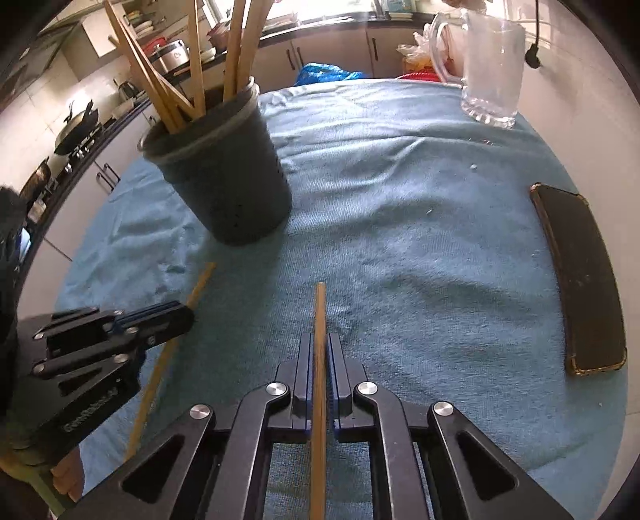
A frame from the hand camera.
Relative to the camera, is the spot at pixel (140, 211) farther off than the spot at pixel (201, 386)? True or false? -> true
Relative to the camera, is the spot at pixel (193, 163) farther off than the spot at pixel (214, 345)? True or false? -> false
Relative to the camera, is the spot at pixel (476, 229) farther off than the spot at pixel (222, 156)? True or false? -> true
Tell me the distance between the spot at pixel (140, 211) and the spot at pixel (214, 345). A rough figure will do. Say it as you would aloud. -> twenty-four centimetres
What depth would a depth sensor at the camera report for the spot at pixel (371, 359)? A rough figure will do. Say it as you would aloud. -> twelve centimetres
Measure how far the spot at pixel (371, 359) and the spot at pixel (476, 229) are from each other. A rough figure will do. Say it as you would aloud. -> eleven centimetres
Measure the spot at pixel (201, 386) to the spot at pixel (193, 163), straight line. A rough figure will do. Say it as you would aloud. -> thirteen centimetres
